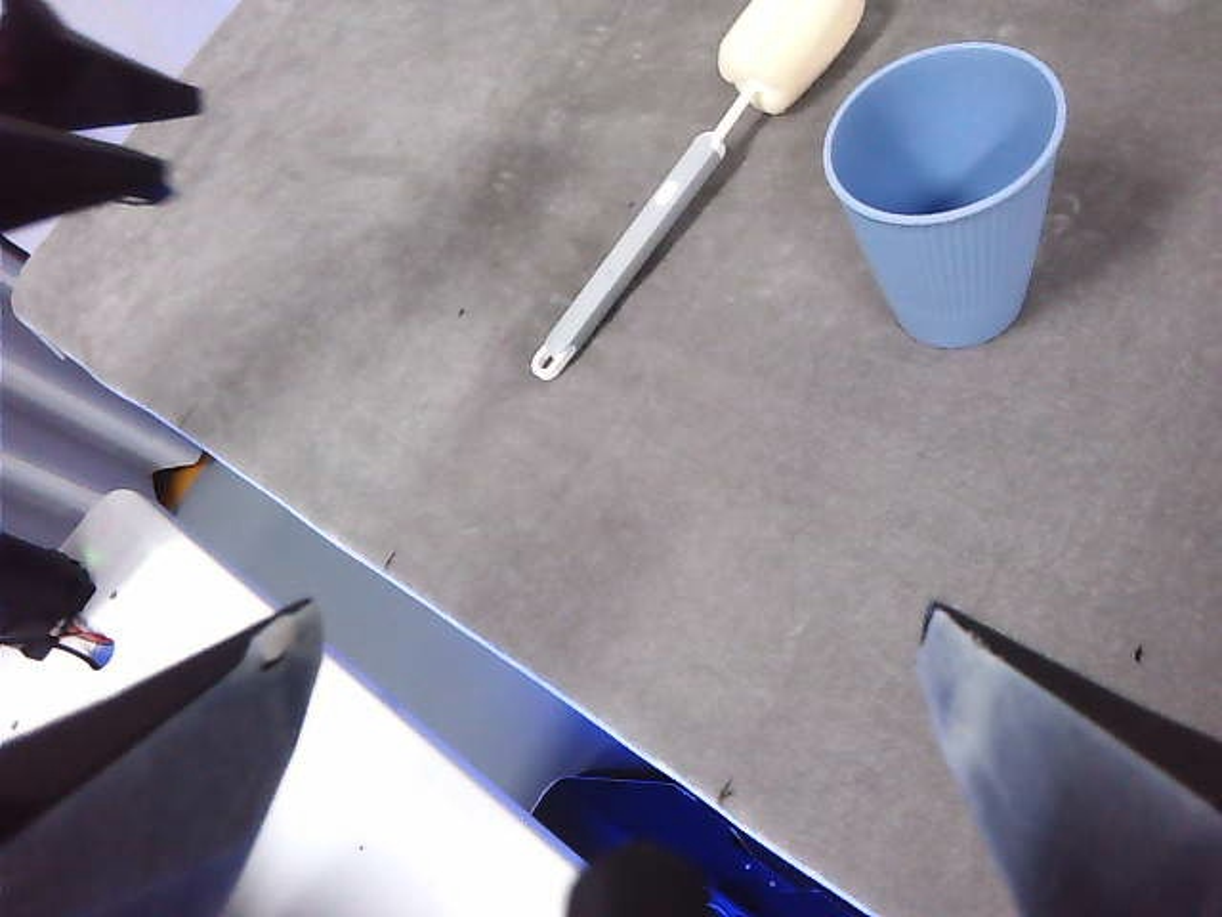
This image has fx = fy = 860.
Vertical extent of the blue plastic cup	10.9 centimetres
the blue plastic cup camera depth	35.9 centimetres
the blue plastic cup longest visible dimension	11.1 centimetres
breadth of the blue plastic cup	7.8 centimetres
